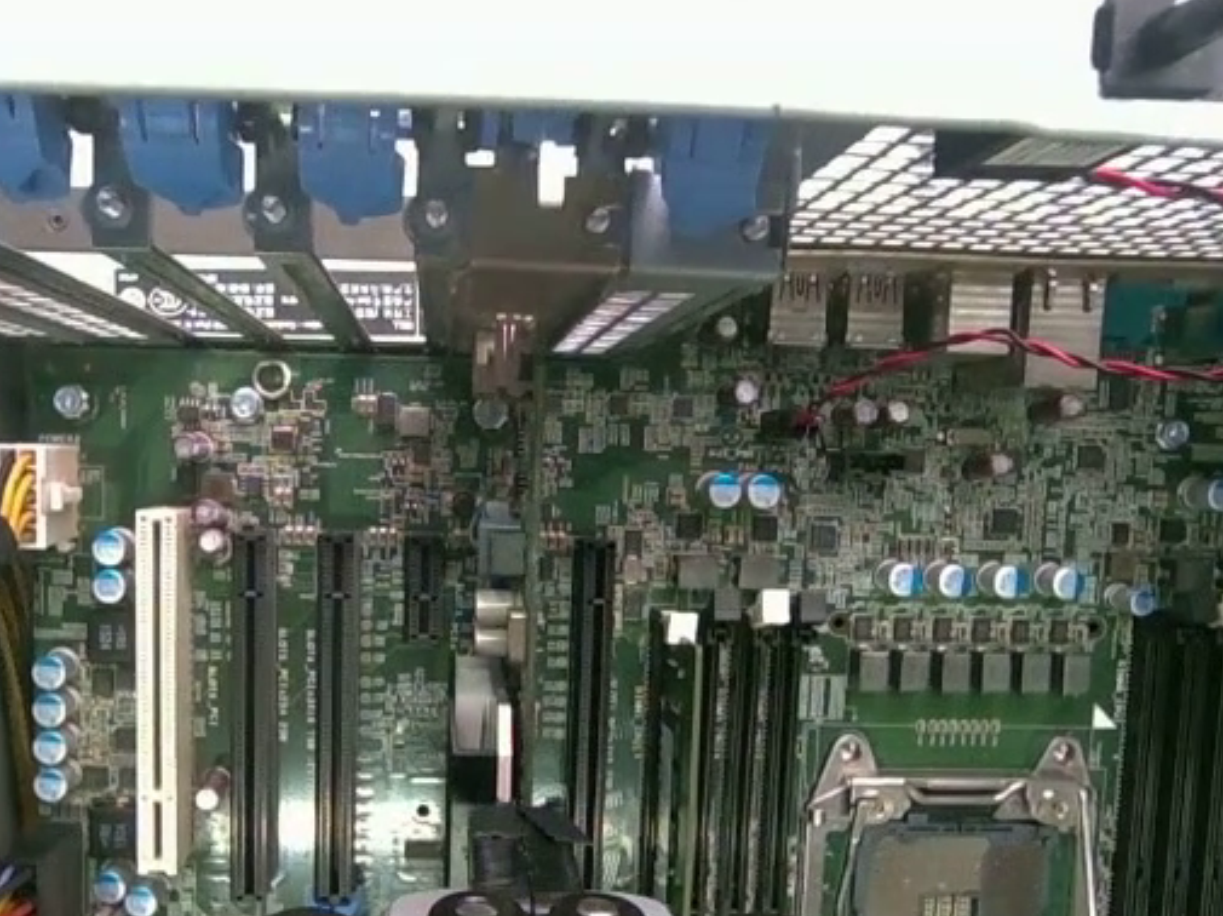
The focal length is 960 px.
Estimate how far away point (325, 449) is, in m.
0.230
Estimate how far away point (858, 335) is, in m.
0.217
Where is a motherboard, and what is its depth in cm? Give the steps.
Pixel: (785, 621)
Edges: (37, 627), (1171, 688)
Apparent size = sqrt((1171 - 37)^2 + (688 - 627)^2) = 1136 px
Physical size: about 28.4 cm
Distance = focal length * physical size / apparent size = 960 * 28.4 / 1136 = 24.0 cm
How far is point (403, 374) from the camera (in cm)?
23.0
